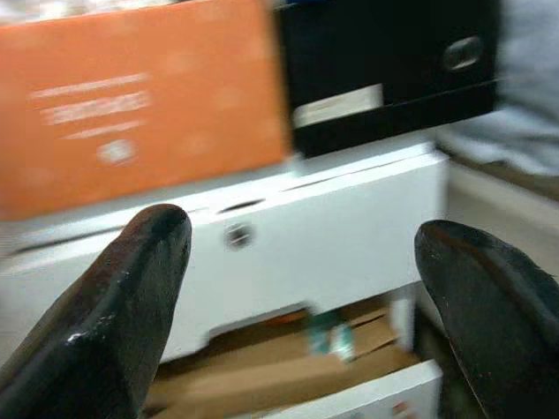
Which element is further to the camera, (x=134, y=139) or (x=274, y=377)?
(x=274, y=377)

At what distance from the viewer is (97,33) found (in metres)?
0.237

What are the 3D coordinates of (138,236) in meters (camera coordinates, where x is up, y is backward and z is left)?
(-0.006, -0.075, 0.030)

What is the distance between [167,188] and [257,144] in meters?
0.082

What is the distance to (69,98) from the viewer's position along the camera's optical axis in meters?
0.248

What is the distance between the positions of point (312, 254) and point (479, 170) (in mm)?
210

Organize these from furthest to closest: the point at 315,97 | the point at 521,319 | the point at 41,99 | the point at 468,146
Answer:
1. the point at 468,146
2. the point at 315,97
3. the point at 41,99
4. the point at 521,319

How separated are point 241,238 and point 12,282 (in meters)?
0.178

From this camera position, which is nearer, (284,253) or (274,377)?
(284,253)

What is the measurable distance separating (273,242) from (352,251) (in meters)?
0.085

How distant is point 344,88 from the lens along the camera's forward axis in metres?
0.293

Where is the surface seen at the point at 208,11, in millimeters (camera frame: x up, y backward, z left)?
(135, -245, 48)

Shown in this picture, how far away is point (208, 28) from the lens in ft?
0.815

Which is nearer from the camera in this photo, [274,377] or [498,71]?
[498,71]

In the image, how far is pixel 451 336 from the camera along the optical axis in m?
0.084

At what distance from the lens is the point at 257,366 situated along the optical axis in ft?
1.497

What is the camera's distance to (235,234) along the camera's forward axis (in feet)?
1.001

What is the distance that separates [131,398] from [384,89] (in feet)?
0.972

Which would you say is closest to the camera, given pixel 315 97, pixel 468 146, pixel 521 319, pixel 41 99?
pixel 521 319

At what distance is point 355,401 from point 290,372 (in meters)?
0.092

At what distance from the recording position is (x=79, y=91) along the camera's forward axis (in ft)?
0.811

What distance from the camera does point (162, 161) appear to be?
28.2cm

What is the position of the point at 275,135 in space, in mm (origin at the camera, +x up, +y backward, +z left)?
(61, -297, 4)
